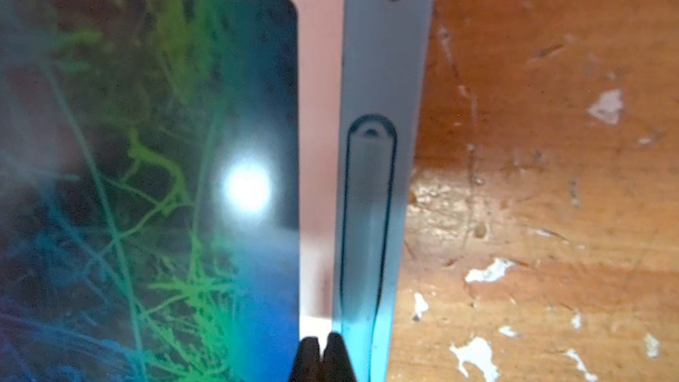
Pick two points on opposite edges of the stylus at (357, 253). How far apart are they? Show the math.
Actual size ≈ 1.0 cm
Opposite edges: (341, 252), (384, 256)
Size in the image = √((384 − 341)² + (256 − 252)²) = 43 px
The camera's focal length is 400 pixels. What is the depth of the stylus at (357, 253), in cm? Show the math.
Distance from the camera = focal length × actual size ÷ size in the image = 400 × 1.0 ÷ 43 = 9.3 cm
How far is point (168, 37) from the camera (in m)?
0.079
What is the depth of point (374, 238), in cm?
9.3
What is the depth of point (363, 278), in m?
0.099
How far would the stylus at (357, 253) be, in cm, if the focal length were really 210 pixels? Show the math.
Distance from the camera = focal length × actual size ÷ size in the image = 210 × 1.0 ÷ 43 = 4.9 cm
